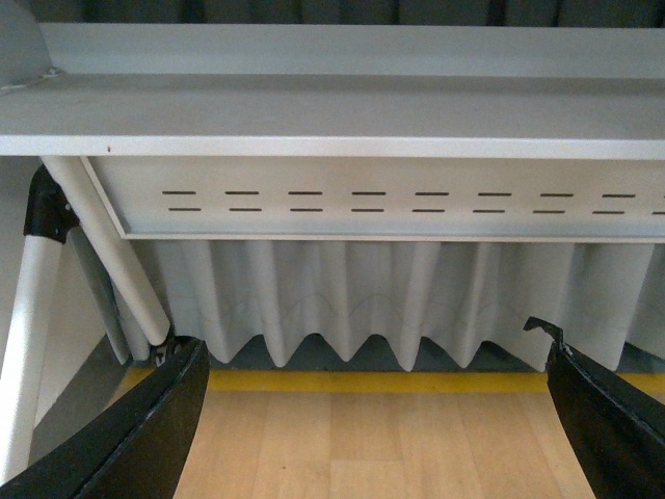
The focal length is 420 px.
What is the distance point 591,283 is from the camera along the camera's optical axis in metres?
0.730

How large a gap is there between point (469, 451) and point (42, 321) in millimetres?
652

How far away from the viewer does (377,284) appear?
2.514ft

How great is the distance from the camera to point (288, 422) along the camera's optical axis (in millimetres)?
721

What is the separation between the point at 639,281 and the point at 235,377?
0.737 meters

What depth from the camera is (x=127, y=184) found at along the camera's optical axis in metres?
0.508

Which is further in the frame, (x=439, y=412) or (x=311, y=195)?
(x=439, y=412)

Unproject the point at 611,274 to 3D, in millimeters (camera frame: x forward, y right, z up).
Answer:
(703, 477, -33)

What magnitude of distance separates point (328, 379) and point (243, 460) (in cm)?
20.8

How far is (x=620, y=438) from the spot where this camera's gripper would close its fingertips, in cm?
5.3

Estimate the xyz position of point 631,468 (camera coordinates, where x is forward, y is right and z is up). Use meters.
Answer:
(0.073, 0.053, -0.038)

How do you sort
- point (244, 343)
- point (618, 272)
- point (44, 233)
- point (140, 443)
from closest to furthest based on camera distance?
point (140, 443) → point (44, 233) → point (618, 272) → point (244, 343)

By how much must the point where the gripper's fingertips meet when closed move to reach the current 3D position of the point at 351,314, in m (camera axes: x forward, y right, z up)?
(0.686, 0.028, -0.090)

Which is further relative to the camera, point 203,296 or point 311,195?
point 203,296

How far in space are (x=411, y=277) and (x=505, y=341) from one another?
26.4 centimetres

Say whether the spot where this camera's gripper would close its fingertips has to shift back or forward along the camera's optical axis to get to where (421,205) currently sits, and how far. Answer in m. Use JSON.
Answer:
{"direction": "forward", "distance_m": 0.449}

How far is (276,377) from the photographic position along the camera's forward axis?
2.604ft

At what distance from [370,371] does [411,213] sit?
378 millimetres

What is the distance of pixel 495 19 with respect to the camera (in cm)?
54.8

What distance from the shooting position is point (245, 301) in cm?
79.6

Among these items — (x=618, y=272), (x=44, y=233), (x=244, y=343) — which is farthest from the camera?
(x=244, y=343)

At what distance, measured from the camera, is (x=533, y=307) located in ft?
2.418

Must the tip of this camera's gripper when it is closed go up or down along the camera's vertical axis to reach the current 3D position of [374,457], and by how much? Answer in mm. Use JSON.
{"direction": "down", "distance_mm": 307}

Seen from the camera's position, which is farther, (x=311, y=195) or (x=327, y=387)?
(x=327, y=387)

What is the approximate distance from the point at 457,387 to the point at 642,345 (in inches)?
13.63

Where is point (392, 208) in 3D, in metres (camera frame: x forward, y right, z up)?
(0.553, 0.080, 0.063)

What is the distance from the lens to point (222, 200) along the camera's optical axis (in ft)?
1.749
